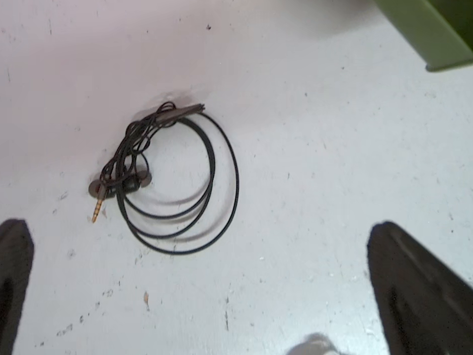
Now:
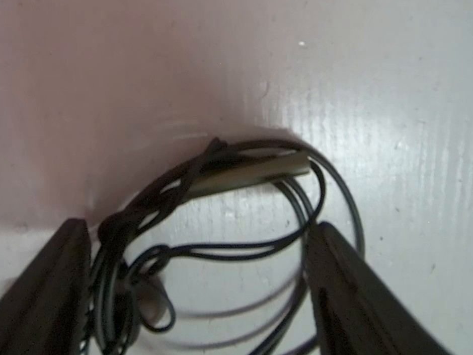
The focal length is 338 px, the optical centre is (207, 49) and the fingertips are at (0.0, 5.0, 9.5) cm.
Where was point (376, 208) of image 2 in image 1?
[247, 138]
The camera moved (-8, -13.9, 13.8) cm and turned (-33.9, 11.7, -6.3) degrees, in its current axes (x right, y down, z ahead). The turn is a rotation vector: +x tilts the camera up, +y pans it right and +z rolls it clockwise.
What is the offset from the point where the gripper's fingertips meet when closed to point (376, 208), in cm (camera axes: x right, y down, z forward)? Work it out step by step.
In image 1: (247, 138)
Lens distortion: small
With the camera's turn undone = (247, 138) rotated by (33.9, -11.7, 6.3) degrees = (177, -69)
Parallax in y = -69 - 208 = -277 px
Pixels from centre = -69 - 49 = -118 px
Depth = (focal length · move down - pixels from centre · move ahead) / parallax = (338 · (-13.9) - (-118) · 13.8) / (-277) = (-4698.2 - (-1628.4)) / (-277) = -3069.8 / (-277) = 11.1 cm
Right of the camera ≈ 5.6 cm
Down from the camera ≈ 4.9 cm
Offset = (right, down, depth) - fingertips = (5.6, 4.9, 11.1) - (0.0, 5.0, 9.5) = (5.6, -0.1, 1.6) cm
Would the fingertips close on that exact spot? no
